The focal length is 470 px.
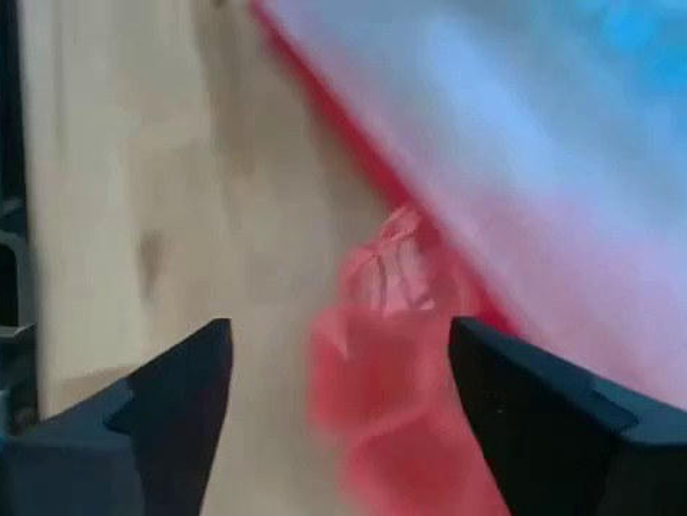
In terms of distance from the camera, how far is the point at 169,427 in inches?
2.58

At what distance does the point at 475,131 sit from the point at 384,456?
134 millimetres

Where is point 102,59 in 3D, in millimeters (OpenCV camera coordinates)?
(-126, -103, 230)

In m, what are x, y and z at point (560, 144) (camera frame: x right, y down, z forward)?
(0.084, -0.045, 0.189)

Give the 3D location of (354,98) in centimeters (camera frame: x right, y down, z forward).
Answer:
(0.4, -7.1, 20.9)

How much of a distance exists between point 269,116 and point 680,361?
18.7 centimetres

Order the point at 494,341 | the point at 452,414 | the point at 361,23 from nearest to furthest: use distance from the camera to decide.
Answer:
the point at 494,341 → the point at 452,414 → the point at 361,23

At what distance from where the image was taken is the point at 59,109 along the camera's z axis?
0.225 m

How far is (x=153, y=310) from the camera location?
19.7cm

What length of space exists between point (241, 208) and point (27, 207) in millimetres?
109

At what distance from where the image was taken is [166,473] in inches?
2.56

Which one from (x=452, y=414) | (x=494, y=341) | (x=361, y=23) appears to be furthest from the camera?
(x=361, y=23)

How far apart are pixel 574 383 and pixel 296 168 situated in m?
0.155

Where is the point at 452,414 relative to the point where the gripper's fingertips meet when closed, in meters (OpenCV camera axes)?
(0.039, 0.038, 0.062)

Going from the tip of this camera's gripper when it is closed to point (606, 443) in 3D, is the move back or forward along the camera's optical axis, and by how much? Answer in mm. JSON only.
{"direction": "back", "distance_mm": 46}

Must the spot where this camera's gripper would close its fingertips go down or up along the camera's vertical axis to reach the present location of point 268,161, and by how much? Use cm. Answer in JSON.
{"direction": "up", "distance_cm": 6.3}

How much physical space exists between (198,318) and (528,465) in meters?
0.149

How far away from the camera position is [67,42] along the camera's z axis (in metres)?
0.235

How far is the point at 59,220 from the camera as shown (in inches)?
8.29

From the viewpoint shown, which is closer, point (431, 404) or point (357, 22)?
point (431, 404)

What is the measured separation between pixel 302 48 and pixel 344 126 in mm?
46

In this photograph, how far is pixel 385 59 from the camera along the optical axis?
0.696 feet

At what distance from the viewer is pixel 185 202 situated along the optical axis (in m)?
0.207

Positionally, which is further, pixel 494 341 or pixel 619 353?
pixel 619 353

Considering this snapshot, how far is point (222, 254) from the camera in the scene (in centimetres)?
20.1

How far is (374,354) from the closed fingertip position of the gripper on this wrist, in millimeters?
73

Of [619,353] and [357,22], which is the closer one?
[619,353]
